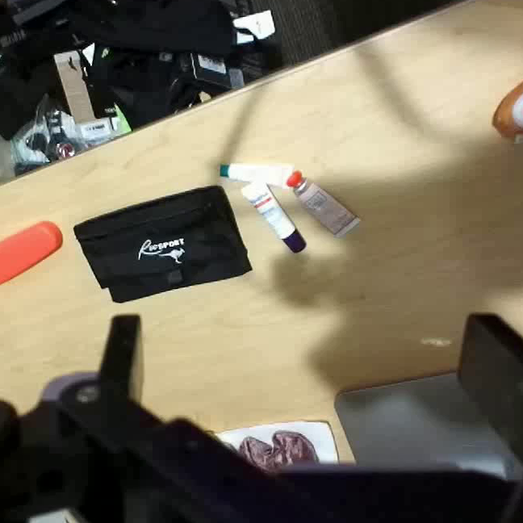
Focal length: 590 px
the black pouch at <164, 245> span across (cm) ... 9.9
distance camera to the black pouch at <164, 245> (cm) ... 61.7
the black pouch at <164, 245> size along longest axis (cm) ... 16.6
